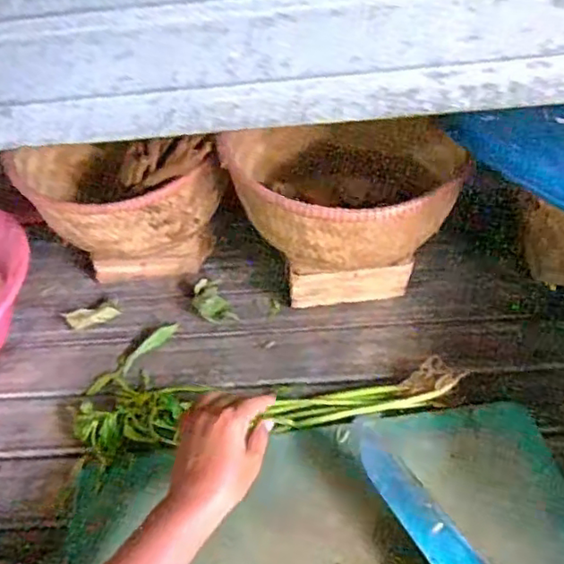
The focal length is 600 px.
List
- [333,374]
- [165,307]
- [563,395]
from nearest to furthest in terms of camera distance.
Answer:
[563,395] < [333,374] < [165,307]

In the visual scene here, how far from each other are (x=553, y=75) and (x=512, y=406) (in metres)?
0.43

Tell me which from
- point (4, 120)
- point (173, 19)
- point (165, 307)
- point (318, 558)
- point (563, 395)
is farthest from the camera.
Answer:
point (165, 307)

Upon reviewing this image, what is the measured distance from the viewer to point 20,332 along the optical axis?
76.2 cm

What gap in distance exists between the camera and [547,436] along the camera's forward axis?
0.58 m

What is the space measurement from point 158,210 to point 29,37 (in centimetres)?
40.4

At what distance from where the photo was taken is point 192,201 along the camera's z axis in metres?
0.68

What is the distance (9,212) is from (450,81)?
652mm

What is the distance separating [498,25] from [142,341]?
1.908 ft

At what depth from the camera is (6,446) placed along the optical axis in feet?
2.14

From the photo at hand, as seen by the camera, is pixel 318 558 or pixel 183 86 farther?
pixel 318 558

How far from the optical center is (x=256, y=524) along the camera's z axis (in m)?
0.53

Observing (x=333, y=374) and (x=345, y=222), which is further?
(x=333, y=374)

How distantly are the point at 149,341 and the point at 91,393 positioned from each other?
0.09 metres

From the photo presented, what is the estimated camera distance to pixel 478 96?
0.859ft

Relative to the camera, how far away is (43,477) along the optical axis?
60.2cm

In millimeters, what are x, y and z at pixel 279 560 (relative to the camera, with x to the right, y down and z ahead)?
(-2, 235, 509)

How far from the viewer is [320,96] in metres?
0.26

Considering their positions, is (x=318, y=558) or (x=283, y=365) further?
(x=283, y=365)

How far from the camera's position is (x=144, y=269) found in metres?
0.82

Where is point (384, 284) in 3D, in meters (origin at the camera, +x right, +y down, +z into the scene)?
(0.124, 0.003, 0.733)

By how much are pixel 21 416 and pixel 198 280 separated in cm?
26.4

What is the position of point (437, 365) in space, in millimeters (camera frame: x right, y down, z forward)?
(164, 89, 639)
